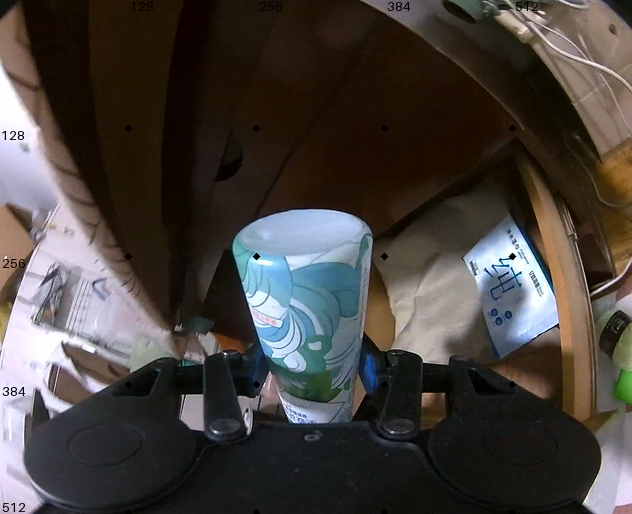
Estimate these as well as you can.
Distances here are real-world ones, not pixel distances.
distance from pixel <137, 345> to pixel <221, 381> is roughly 57.4 in
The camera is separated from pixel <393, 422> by 2.4 in.
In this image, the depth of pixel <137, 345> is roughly 49.4 in.
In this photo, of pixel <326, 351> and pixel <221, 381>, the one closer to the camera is pixel <221, 381>.
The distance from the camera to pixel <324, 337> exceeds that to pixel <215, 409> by 1.3 in.
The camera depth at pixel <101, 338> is 48.6 in.
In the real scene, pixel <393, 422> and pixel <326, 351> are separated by 1.7 in, point to point.
